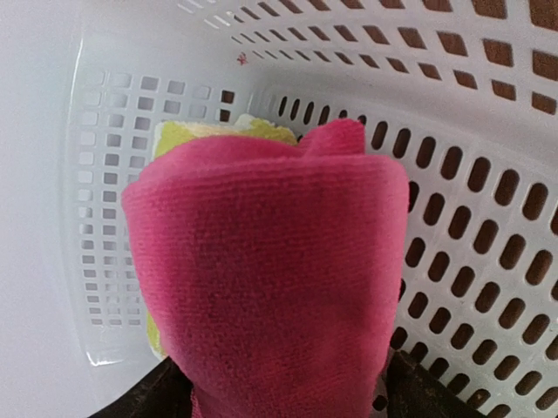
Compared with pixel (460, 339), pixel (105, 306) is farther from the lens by 8.9cm.
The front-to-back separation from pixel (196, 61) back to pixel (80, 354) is 4.6cm.
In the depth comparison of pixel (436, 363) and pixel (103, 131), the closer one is pixel (436, 363).
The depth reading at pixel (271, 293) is 6.6cm.
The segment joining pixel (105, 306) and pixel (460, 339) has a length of 20.1cm.
